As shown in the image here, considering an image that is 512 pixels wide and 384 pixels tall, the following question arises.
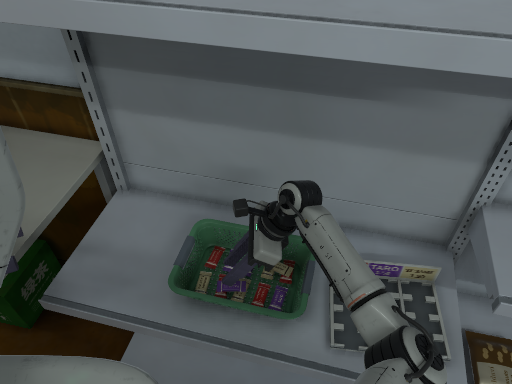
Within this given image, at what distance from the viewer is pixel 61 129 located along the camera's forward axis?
1146 mm

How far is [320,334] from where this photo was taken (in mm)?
837

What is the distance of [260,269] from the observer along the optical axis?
3.113 feet

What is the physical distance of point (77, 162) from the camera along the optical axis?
1053 millimetres

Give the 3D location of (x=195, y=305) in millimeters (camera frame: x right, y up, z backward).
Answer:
(-134, -252, -887)

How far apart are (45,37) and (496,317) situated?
1.339 m

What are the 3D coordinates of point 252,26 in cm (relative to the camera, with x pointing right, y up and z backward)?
(-0.4, 17.4, -42.1)

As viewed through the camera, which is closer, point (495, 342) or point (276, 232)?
point (276, 232)

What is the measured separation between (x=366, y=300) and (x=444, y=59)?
0.339 m

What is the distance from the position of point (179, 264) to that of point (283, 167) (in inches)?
12.97

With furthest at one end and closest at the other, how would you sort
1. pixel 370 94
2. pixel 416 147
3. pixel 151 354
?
1. pixel 151 354
2. pixel 416 147
3. pixel 370 94

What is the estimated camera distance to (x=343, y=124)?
83.2cm

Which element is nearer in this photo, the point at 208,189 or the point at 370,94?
the point at 370,94

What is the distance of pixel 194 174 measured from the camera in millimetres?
1054

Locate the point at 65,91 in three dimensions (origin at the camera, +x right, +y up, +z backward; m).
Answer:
(-0.492, 0.259, -1.031)

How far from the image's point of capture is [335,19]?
0.412m

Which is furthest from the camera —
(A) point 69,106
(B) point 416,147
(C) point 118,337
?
(C) point 118,337

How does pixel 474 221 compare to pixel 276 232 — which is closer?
pixel 276 232

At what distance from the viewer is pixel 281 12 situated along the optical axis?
1.385 feet

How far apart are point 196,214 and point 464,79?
2.292 ft

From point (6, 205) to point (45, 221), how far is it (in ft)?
2.568

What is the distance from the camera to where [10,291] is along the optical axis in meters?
1.431

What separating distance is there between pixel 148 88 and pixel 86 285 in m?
0.475
